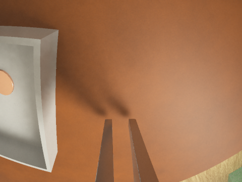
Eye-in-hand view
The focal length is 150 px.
- Estimate the camera's range to the coin seen at (2, 82). In cm, please. Reply in plain English.
- Approximately 10.6 cm.
- Estimate the camera's range to the spot at pixel (60, 60). In cm, please. Reply in plain English.
- Approximately 10.6 cm.
- Estimate the camera's range to the spot at pixel (119, 40). In cm, please. Reply in plain English.
- Approximately 10.1 cm.
- Estimate the camera's range to the tray seen at (16, 110). In cm, please. Reply in plain English.
- Approximately 12.5 cm.
- Estimate the camera's range to the spot at pixel (38, 5). In cm, please. Reply in plain English.
- Approximately 8.3 cm.
